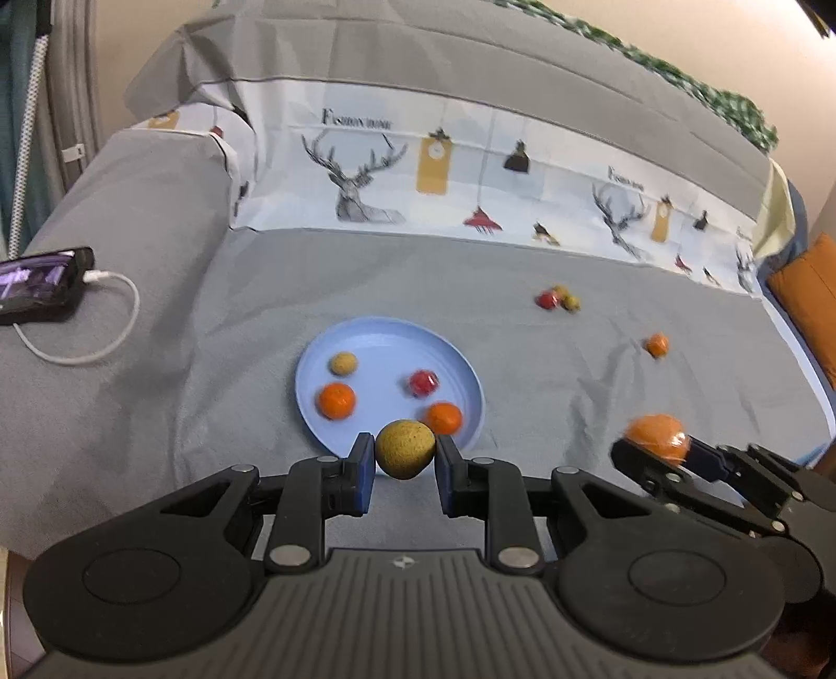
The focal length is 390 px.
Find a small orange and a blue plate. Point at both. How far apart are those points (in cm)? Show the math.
Small orange: pixel (338, 399), depth ≈ 37.0 cm
Blue plate: pixel (390, 347), depth ≈ 45.3 cm
Gap across the image ≈ 6.9 cm
Depth gap = 45.3 − 37.0 = 8.3 cm
Straight-line distance = √(gap across the image² + depth gap²) = √(6.9² + 8.3²) = 10.8 cm
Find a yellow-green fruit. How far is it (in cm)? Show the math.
Position in the image: (405, 446)
Edges: (405, 420), (405, 479)
Size in the image = 479 − 420 = 59 px
Real size ≈ 2.2 cm
Distance from the camera = focal length × real size ÷ size in the image = 390 × 2.2 ÷ 59 = 14.5 cm
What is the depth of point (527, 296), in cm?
59.2
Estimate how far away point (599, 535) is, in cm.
6.0
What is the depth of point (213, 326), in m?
0.423
